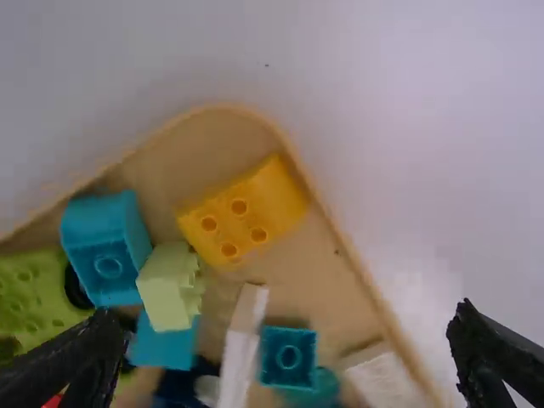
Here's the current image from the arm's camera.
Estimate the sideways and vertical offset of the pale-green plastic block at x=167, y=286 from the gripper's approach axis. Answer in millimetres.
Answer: Left: 53 millimetres, down: 30 millimetres
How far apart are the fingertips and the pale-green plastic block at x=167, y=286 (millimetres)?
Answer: 82 millimetres
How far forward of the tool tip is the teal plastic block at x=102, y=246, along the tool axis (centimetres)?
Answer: 6.4 centimetres
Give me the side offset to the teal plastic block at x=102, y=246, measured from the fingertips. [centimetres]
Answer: Left: 8.6 centimetres
